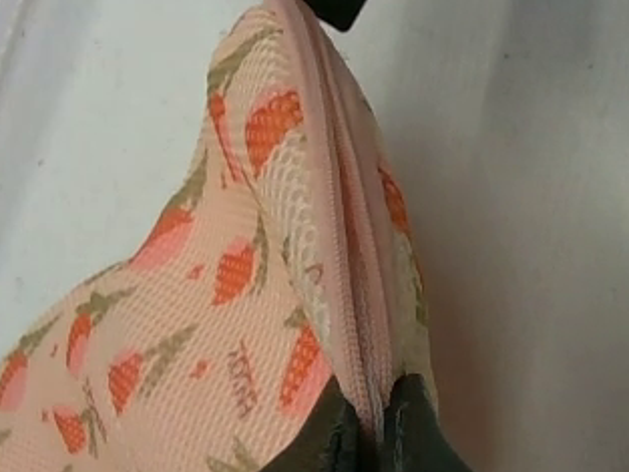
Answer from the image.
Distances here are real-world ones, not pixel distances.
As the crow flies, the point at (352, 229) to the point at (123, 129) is 246mm.
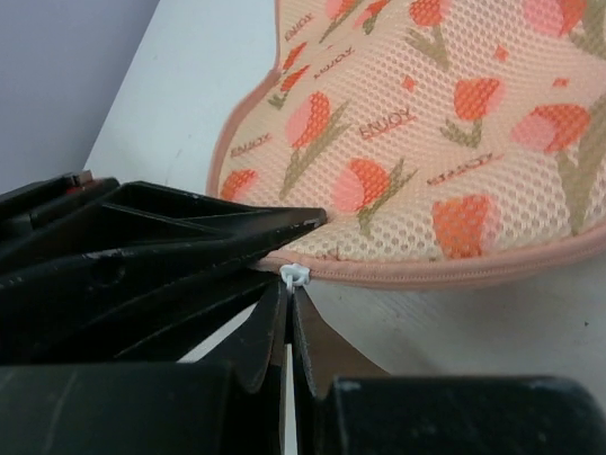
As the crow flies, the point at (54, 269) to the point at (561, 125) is 154mm.
